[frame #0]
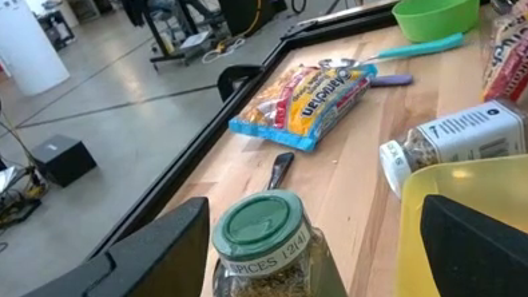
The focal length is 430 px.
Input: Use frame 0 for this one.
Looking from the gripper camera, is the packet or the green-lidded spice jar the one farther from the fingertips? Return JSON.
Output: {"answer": "packet"}
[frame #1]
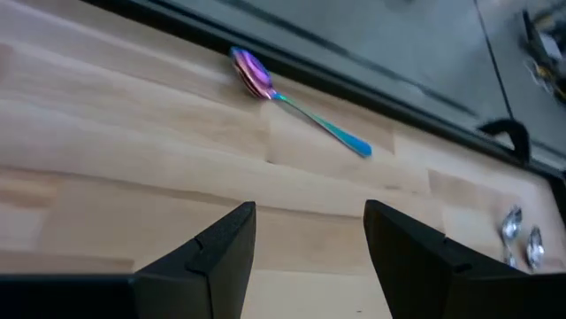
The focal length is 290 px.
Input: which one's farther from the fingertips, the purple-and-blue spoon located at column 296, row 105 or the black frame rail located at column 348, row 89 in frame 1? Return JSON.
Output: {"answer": "black frame rail"}
